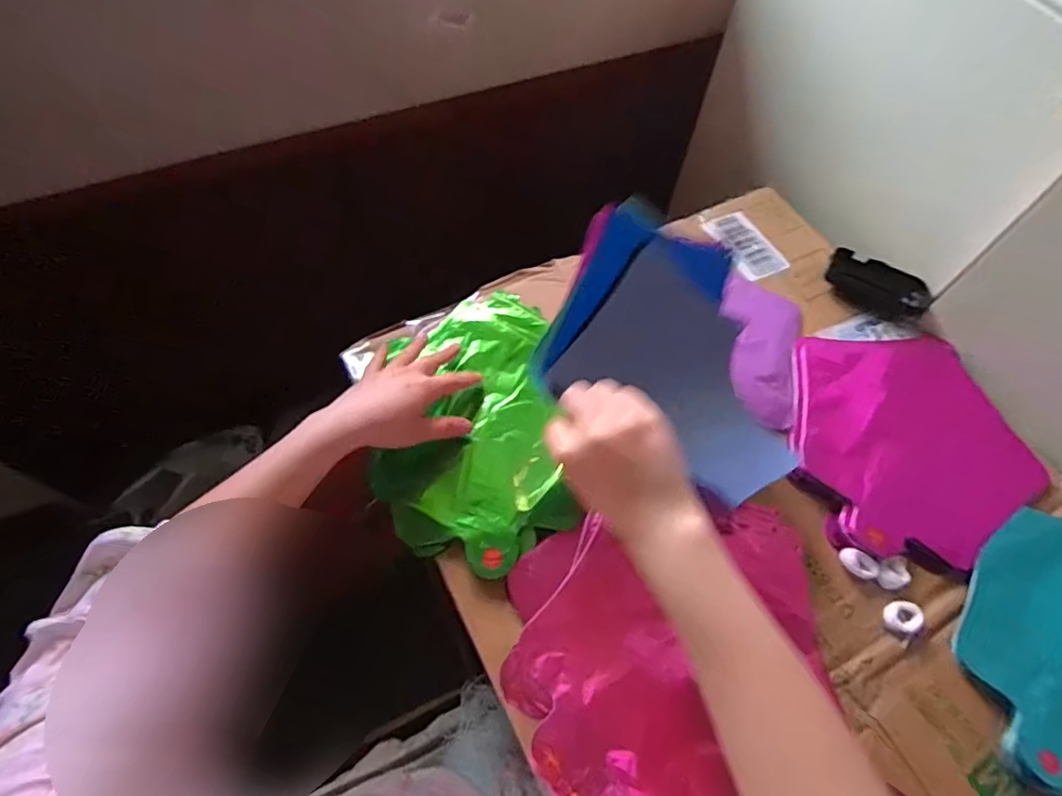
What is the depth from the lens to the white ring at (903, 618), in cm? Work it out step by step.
Edges: (881, 617), (924, 617)
Real size across the view ≈ 3.5 cm
Size in pixels = 924 - 881 = 43 px
Focal length ≈ 570 px
Distance = focal length · real size / size in pixels = 570 · 3.5 / 43 = 46.4 cm
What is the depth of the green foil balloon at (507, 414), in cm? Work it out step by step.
Edges: (492, 291), (492, 579)
Real size across the view ≈ 28.0 cm
Size in pixels = 579 - 291 = 288 px
Distance = focal length · real size / size in pixels = 570 · 28.0 / 288 = 55.4 cm
